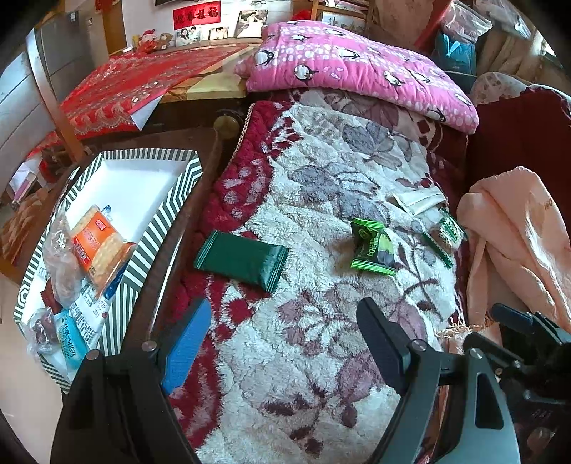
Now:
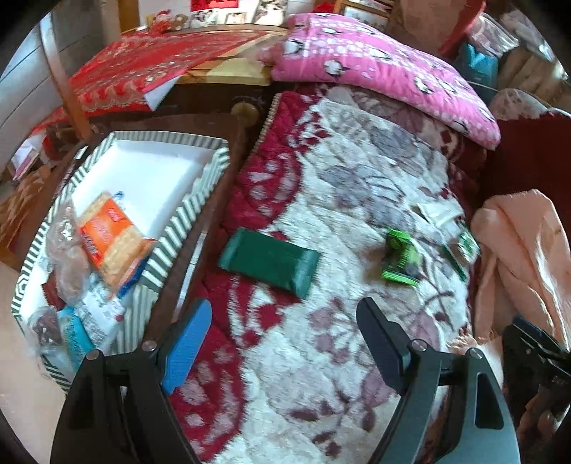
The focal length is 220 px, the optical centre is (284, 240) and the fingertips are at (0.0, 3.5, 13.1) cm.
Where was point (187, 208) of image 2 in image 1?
[163, 215]
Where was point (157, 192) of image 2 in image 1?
[140, 203]
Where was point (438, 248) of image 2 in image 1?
[417, 236]
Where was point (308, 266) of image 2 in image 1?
[276, 261]
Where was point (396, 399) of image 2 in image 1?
[380, 393]
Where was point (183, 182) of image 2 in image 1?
[162, 193]
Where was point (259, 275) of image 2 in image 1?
[231, 272]
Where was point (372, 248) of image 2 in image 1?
[343, 240]
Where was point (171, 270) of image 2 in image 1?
[150, 271]
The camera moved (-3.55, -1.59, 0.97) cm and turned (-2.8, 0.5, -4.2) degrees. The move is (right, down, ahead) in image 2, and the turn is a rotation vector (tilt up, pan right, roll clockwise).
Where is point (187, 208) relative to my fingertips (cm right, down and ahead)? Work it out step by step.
In image 1: (163, 215)
Lens distortion: too large to triangulate
Depth by eye ~ 19.5 cm
Right of the camera ~ -9.4 cm
Down from the camera ~ -3.0 cm
From the fingertips = (right, down, depth) - fingertips = (-9.4, -3.0, 19.5) - (0.0, 3.5, 13.1) = (-9.4, -6.5, 6.4) cm
Between the fingers? no
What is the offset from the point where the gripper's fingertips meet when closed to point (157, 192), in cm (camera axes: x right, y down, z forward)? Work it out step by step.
In image 1: (140, 203)
Lens distortion: too large to triangulate
Depth by eye ~ 23.2 cm
Right of the camera ~ -15.5 cm
Down from the camera ~ -5.9 cm
From the fingertips = (right, down, depth) - fingertips = (-15.5, -5.9, 23.2) - (0.0, 3.5, 13.1) = (-15.5, -9.4, 10.1) cm
Between the fingers? no
